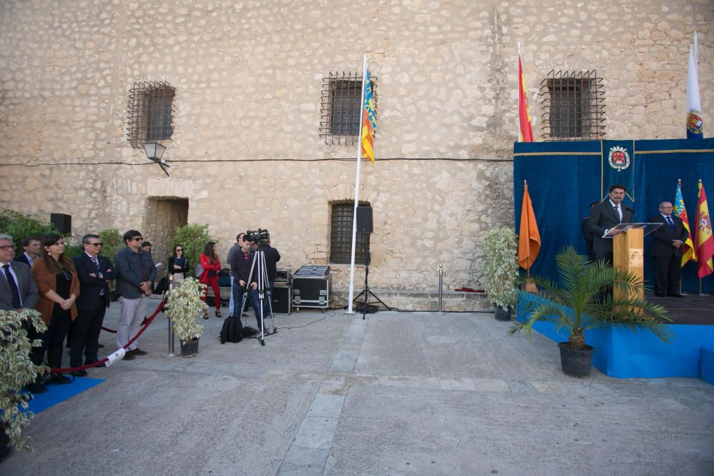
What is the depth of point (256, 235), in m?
5.66
